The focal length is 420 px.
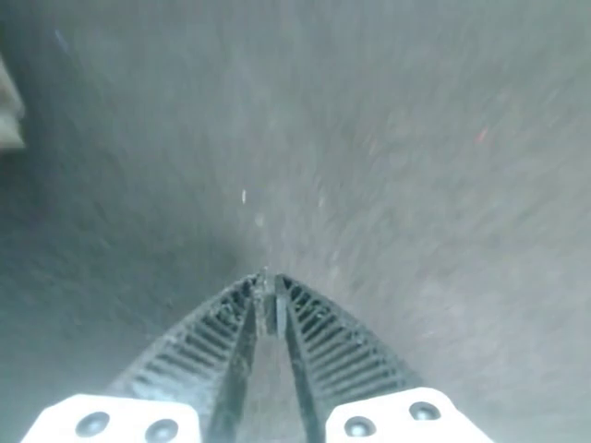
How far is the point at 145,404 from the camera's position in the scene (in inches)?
3.03

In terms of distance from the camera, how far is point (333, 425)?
75mm

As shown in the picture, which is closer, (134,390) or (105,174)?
(134,390)

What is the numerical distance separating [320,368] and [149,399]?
0.04 metres

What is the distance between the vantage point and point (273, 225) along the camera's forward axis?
0.18 metres

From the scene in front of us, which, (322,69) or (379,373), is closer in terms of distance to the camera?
(379,373)

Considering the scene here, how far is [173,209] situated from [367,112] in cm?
9.1

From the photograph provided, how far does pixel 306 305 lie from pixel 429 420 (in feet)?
0.16

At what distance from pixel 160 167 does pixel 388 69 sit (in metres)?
0.10

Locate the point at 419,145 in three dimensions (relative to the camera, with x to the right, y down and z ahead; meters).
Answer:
(0.049, -0.034, 0.183)

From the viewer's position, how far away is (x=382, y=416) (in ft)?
0.25

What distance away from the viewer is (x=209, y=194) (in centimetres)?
17.4

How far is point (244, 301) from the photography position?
11.6cm

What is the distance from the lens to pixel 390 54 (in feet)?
0.56

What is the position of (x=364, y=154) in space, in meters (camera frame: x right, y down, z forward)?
(0.025, -0.029, 0.181)

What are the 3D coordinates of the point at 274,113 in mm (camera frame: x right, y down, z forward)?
(-13, -45, 173)

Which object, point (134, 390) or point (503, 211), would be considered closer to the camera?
point (134, 390)

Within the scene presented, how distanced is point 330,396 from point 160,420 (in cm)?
3.3

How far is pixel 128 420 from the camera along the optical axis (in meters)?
0.07

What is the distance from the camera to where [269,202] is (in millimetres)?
179

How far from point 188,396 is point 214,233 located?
9.9cm
